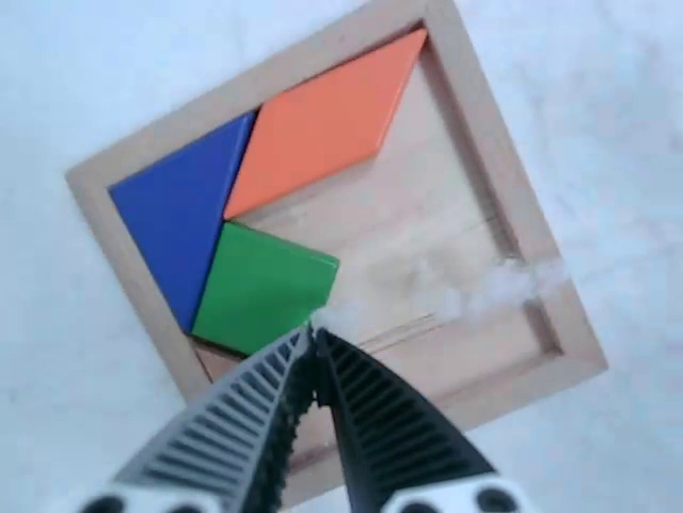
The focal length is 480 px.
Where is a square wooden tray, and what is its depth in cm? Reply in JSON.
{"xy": [497, 159], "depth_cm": 14.5}
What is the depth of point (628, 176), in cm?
14.7
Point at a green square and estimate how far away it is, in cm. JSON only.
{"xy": [261, 284], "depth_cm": 15.2}
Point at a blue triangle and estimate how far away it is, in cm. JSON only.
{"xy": [175, 214], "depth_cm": 14.9}
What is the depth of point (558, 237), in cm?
14.9
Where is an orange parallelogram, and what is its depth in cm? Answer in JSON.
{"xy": [320, 123], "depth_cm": 14.4}
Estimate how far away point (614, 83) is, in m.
0.143
